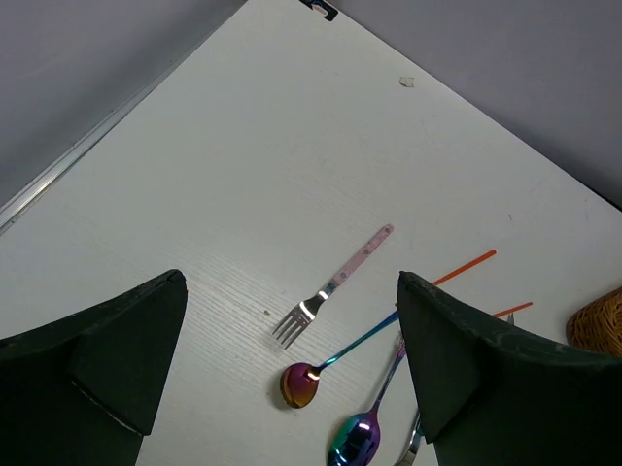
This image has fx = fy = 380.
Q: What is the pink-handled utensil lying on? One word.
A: Table
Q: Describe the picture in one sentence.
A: A gripper with two black fingers is above a white surface with a pink-handled fork, shiny multicoloured spoons and other utensils, and part of a brown woven basket at the right edge.
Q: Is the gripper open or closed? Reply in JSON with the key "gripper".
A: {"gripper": "open"}
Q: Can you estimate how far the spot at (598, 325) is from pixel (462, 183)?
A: The segment joining pixel (462, 183) and the spot at (598, 325) has a length of 25.7 centimeters.
